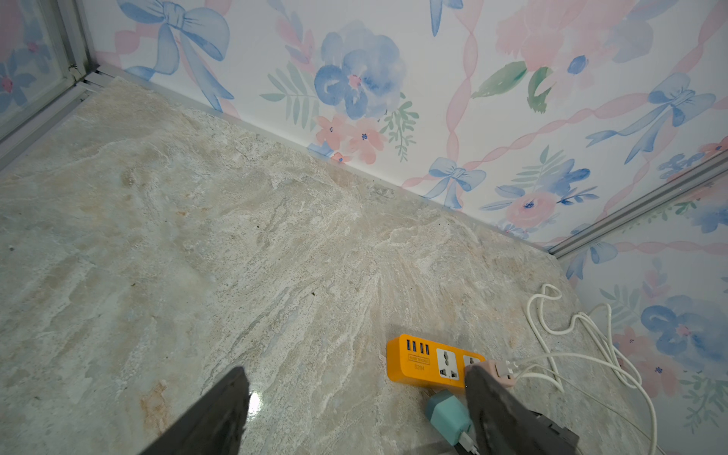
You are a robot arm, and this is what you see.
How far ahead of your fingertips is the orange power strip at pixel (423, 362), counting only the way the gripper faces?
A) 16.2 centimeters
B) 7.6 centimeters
A) 16.2 centimeters
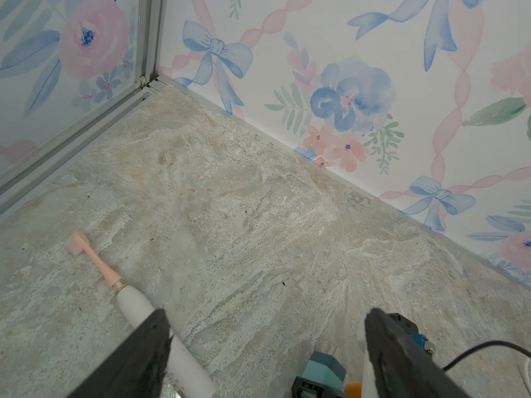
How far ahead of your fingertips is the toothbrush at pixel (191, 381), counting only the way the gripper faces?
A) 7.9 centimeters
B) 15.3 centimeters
A) 7.9 centimeters
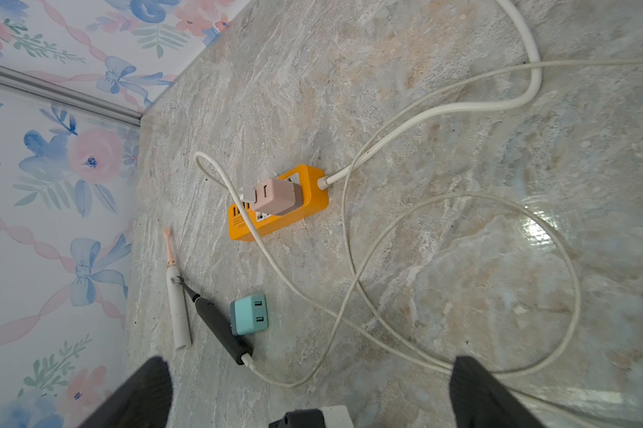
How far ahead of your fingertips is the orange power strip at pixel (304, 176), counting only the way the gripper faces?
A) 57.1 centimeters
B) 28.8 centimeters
B) 28.8 centimeters
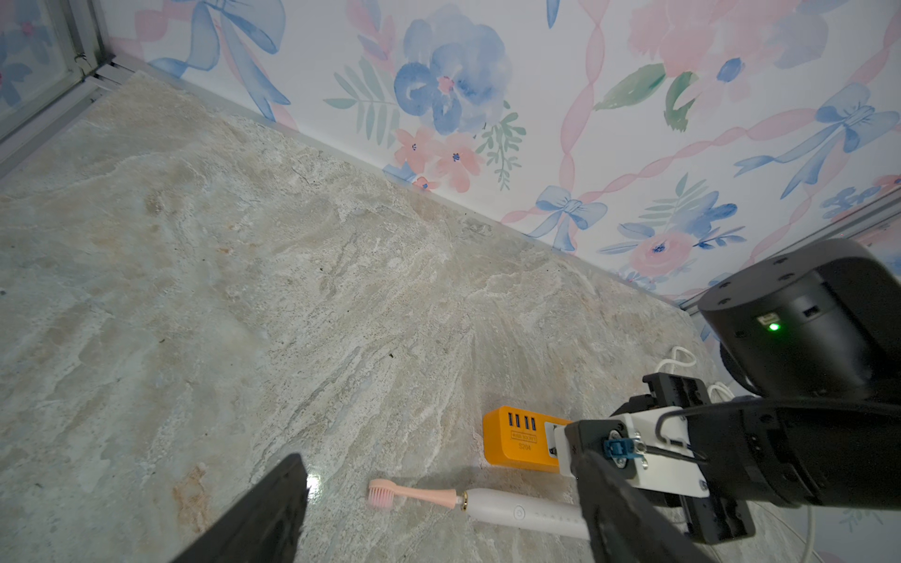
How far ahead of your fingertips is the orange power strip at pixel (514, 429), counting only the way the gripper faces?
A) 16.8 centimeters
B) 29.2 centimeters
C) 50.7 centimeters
A) 16.8 centimeters
